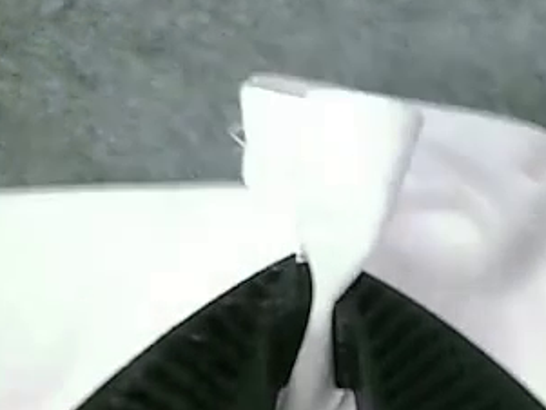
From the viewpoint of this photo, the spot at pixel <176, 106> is 20.8 cm away.
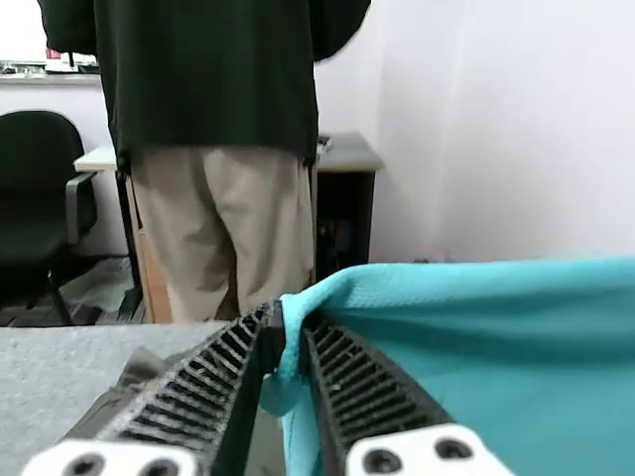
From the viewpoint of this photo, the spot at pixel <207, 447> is 7.8 cm away.
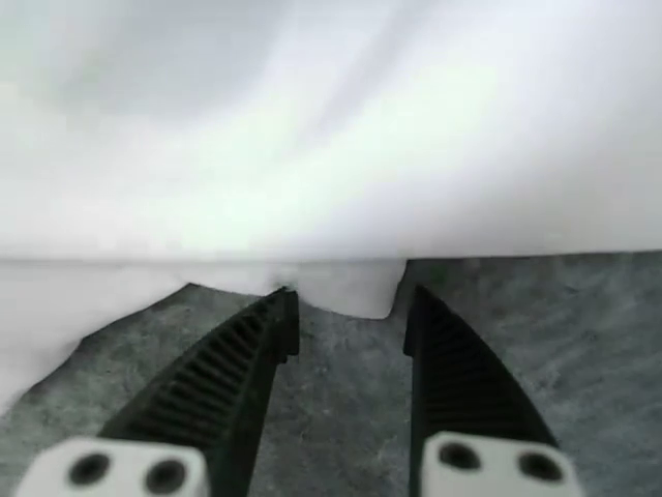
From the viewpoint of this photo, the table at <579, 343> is 13.2 cm away.
